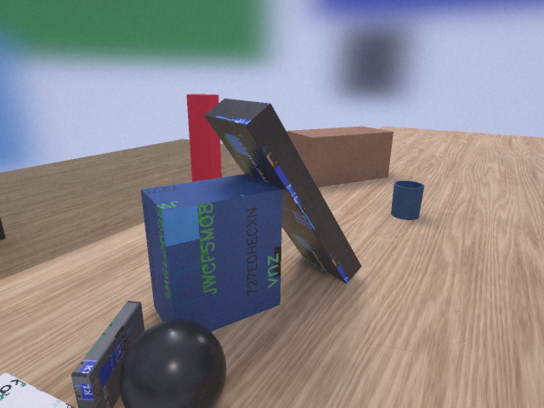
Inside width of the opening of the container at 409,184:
35 millimetres
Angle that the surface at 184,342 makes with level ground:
22°
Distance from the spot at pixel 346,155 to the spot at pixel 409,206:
192 millimetres
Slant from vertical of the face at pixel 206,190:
90°
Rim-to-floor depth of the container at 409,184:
44 millimetres
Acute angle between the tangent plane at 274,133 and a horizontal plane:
90°
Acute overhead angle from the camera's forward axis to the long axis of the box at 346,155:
63°
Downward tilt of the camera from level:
19°
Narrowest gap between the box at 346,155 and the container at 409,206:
150 millimetres
